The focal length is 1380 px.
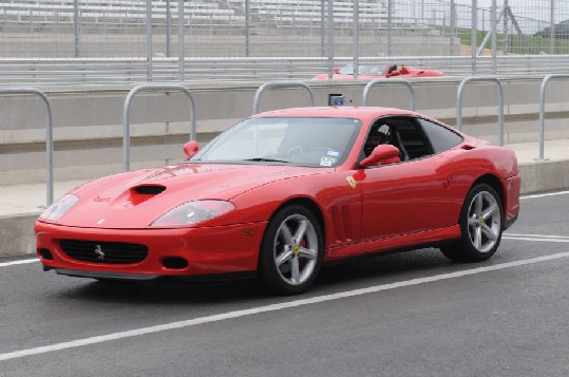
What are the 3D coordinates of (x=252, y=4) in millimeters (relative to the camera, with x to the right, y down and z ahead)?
(-432, -2504, 18844)

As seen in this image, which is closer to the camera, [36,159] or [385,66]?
[36,159]

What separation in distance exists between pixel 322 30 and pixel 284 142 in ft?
33.2

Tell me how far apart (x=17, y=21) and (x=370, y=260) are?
7723 mm

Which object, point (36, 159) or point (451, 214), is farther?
point (36, 159)

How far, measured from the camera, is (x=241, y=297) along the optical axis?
8.75 meters

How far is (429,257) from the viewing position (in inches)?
422

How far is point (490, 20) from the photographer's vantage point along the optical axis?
873 inches

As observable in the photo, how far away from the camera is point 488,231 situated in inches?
412

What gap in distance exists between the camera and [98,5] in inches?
675

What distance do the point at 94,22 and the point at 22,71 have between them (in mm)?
1386

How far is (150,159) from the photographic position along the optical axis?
16.3 metres

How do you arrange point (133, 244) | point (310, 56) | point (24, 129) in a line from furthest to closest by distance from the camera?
point (310, 56) > point (24, 129) > point (133, 244)

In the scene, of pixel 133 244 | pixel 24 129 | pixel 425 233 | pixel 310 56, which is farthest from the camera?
pixel 310 56

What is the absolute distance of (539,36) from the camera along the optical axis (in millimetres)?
23470

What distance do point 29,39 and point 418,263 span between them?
7.92m

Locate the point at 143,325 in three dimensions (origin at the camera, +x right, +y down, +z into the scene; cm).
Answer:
(-79, 77, 775)

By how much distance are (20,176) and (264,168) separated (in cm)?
642

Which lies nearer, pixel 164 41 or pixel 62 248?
pixel 62 248

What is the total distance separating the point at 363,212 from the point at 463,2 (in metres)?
13.0

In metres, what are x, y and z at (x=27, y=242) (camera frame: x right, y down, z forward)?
(-2.06, 0.43, 11.11)

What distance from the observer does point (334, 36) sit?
64.7 feet

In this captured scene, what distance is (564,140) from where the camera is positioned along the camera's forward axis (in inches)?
899
